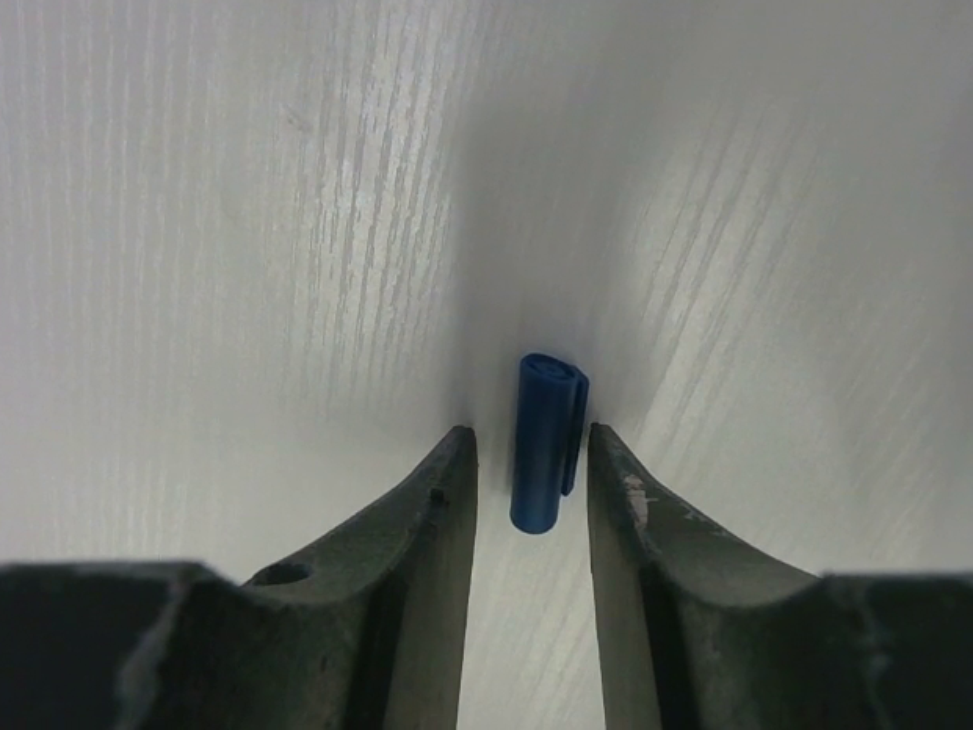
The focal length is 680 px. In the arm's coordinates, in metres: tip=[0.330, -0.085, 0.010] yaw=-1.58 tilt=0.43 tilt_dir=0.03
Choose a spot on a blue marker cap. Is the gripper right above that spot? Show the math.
Blue marker cap: at (553, 381)
Spot straight below the gripper: (530, 440)
Offset right in the image ≈ 0.005 m
Offset up in the image ≈ 0.018 m
Image right, in the arm's axes = (cos(yaw), sin(yaw)) = (cos(-1.58), sin(-1.58)) = (-0.009, -1.000)
Image up, in the arm's axes = (-sin(yaw), cos(yaw)) = (1.000, -0.009)
Move = offset right × image right + offset up × image up = 0.005 × (-0.009, -1.000) + 0.018 × (1.000, -0.009) = (0.018, -0.005) m
Goal = tip + move = (0.330, -0.085) + (0.018, -0.005) = (0.348, -0.090) m
Distance to move = √(0.018² + (-0.005)²) = 0.019 m
Lined up (within 0.02 m)? 0.019 < 0.02, so yes
